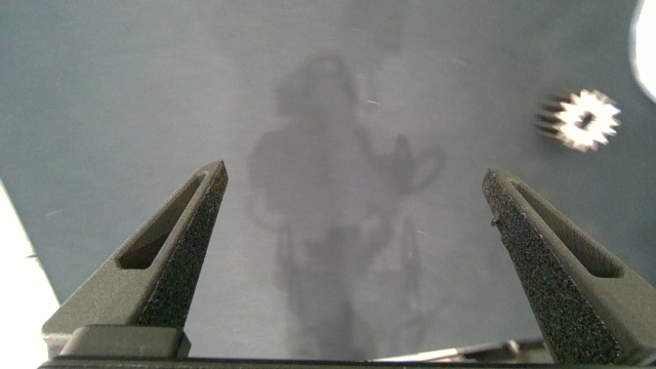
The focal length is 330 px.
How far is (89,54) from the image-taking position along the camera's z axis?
24.4 centimetres

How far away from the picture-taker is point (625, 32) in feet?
0.811

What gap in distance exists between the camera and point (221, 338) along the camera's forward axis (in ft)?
1.077

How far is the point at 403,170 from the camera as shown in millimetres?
277

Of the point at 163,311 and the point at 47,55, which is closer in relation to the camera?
the point at 163,311

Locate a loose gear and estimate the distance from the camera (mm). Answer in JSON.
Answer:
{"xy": [580, 119], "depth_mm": 247}

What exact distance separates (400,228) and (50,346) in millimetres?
259

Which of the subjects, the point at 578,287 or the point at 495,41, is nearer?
the point at 578,287

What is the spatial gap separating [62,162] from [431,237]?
31.7 cm

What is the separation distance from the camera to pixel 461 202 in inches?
11.30

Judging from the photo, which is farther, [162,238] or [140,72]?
[140,72]

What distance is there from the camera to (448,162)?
27.6 centimetres

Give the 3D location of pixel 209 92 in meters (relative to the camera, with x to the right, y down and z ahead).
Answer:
(-0.091, -0.070, 0.255)

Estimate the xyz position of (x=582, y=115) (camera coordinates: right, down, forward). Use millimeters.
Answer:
(190, -51, 246)

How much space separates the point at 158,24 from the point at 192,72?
3.9 cm

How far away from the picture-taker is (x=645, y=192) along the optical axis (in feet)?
0.939

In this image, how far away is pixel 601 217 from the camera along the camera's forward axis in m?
0.294

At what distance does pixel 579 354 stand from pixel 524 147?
23.4cm
